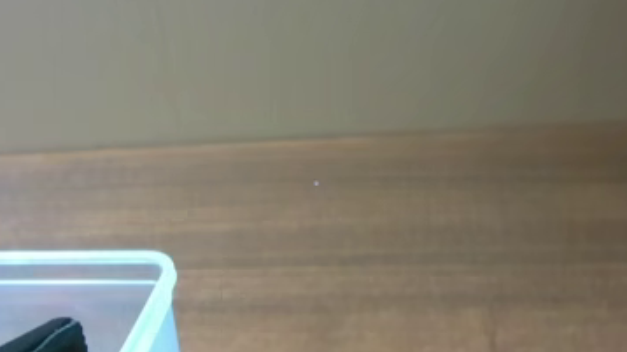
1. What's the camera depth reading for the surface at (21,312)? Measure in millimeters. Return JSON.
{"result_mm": 325}
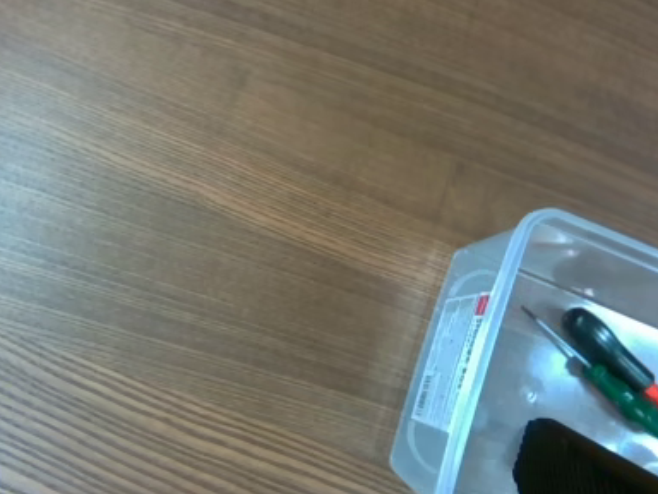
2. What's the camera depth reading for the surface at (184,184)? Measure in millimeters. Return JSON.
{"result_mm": 365}
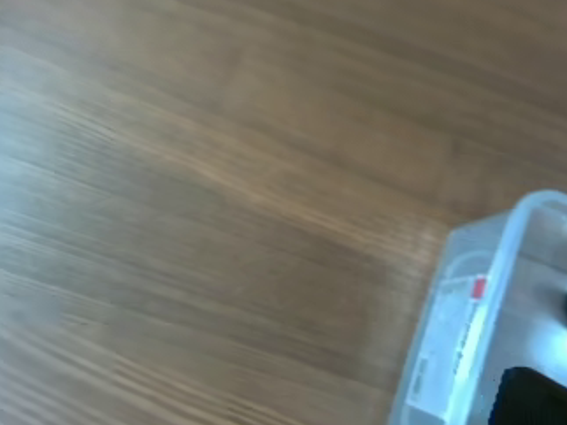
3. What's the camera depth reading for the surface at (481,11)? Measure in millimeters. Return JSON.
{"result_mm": 439}
